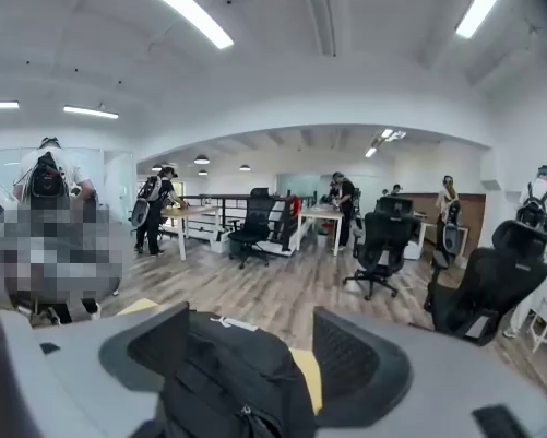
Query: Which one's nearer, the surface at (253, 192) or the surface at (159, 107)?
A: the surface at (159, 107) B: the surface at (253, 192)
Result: B: the surface at (253, 192)
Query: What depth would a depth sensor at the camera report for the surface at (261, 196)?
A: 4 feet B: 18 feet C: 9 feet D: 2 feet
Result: C: 9 feet
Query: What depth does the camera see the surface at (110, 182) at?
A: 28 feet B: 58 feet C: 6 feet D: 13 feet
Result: D: 13 feet
